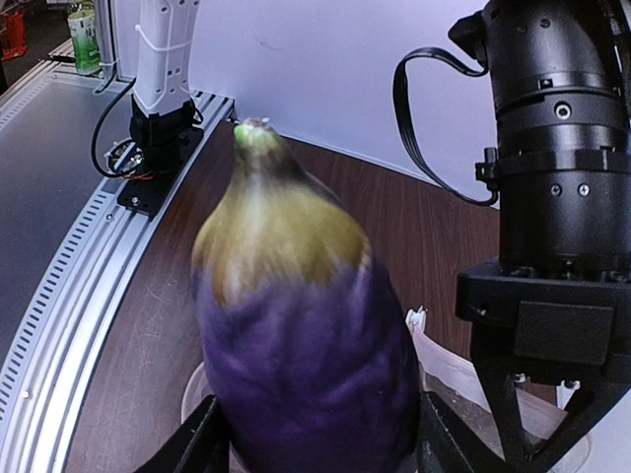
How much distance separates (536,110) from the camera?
0.089 metres

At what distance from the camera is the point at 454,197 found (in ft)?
2.079

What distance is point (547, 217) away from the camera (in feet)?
0.290

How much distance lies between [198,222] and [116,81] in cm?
43.8

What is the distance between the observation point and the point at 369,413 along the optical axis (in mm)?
76

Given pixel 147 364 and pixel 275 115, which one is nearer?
pixel 147 364

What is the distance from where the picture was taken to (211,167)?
1.712 ft

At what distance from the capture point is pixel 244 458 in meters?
0.079

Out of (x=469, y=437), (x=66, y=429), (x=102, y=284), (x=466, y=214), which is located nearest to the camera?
(x=469, y=437)

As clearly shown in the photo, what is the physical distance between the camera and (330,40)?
1.656 feet

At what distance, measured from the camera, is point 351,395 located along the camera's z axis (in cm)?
7.3

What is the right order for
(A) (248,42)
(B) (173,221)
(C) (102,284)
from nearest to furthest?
1. (C) (102,284)
2. (B) (173,221)
3. (A) (248,42)

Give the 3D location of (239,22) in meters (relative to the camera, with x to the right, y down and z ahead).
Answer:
(-0.145, -0.378, 0.501)

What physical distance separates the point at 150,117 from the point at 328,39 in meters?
0.328

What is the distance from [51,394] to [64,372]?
0.034 meters

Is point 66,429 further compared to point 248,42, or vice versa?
point 248,42

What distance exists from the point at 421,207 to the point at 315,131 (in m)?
0.262

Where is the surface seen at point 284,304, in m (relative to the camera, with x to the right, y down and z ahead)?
(-0.007, 0.014, 0.067)

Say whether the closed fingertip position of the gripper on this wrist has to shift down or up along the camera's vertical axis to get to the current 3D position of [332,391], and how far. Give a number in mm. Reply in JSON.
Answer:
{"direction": "up", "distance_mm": 18}

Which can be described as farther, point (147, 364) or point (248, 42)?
point (248, 42)

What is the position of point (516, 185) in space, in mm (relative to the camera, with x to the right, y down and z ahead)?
(66, -16, 99)

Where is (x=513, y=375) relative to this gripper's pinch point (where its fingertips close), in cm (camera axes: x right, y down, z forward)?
(7.0, -0.2, 1.0)

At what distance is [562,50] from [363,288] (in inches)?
4.03

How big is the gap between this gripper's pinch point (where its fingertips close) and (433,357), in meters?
0.075

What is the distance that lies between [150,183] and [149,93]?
0.174 meters

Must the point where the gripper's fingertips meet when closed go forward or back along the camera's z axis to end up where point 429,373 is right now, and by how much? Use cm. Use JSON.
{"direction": "forward", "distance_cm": 5.3}

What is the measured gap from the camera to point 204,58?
0.572m
